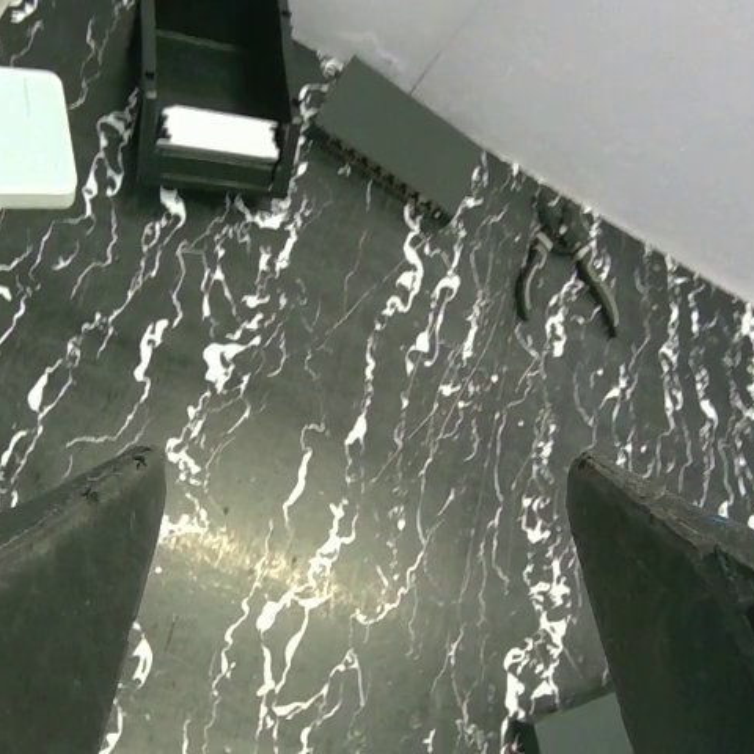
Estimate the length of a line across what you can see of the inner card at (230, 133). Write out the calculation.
Physical size ~ 8.6 cm
Endpoints: (163, 123), (275, 140)
Size in pixels = sqrt((275 - 163)**2 + (140 - 123)**2) = 113 px
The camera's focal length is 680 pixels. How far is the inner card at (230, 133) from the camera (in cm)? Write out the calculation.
Distance from the camera = focal length * physical size / size in pixels = 680 * 8.6 / 113 = 51.8 cm
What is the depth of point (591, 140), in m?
0.698
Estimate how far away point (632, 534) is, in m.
0.113
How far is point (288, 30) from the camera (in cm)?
55.6
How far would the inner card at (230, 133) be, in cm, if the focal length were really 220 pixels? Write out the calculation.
Distance from the camera = focal length * physical size / size in pixels = 220 * 8.6 / 113 = 16.7 cm
